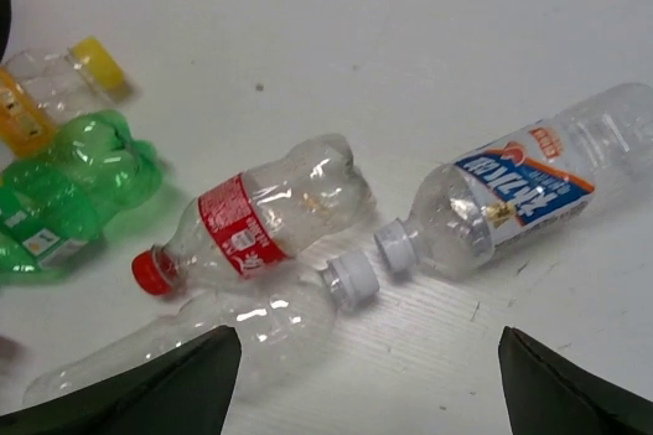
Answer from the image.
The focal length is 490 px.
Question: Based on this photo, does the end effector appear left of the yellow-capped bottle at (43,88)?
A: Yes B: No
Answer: B: No

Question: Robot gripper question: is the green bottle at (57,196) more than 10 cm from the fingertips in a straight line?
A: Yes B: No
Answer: A: Yes

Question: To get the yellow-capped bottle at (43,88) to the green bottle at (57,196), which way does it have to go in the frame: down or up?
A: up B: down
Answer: B: down

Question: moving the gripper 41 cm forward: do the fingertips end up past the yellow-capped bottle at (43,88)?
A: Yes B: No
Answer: A: Yes

